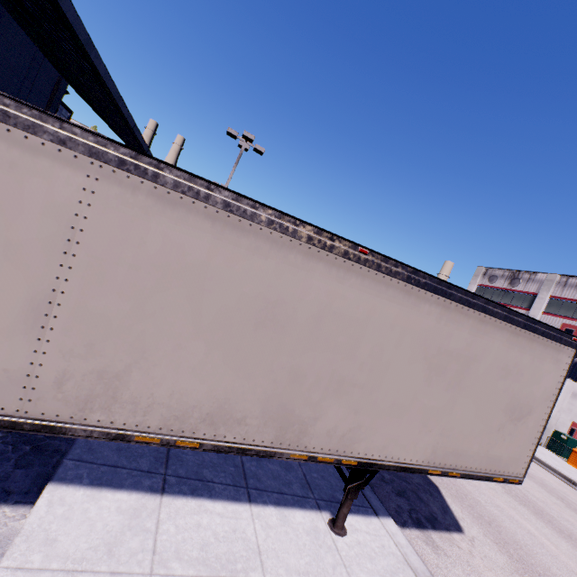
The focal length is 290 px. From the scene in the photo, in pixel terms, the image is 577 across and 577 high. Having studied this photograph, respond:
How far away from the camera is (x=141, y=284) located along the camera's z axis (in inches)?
112

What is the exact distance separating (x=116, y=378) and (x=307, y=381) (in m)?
2.11

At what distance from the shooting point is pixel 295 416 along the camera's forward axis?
3617 mm

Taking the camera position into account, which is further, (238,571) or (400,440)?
(400,440)

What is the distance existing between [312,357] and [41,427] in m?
2.82

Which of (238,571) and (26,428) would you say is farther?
(238,571)

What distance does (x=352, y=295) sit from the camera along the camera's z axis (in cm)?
358

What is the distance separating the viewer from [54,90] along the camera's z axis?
14266mm

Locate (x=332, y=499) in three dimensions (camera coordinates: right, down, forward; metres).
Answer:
(0.76, 3.67, 5.01)

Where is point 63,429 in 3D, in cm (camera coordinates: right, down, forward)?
(-220, 138, 283)

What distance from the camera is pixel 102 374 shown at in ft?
9.43

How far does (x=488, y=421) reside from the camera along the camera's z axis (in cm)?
472

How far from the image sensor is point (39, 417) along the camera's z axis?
2.77m

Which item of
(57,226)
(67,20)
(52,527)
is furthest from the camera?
(67,20)

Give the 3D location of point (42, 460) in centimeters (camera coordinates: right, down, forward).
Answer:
(-341, 239, 401)

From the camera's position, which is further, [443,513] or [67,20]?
[443,513]

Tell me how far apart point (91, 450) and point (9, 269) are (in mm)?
2706

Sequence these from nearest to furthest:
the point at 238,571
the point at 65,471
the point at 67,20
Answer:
the point at 238,571 → the point at 65,471 → the point at 67,20

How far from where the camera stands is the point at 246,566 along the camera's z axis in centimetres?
328

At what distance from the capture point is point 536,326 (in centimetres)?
468

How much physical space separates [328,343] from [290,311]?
2.18 feet

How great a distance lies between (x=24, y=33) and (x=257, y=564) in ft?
60.6

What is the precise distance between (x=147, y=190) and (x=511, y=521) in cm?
1142
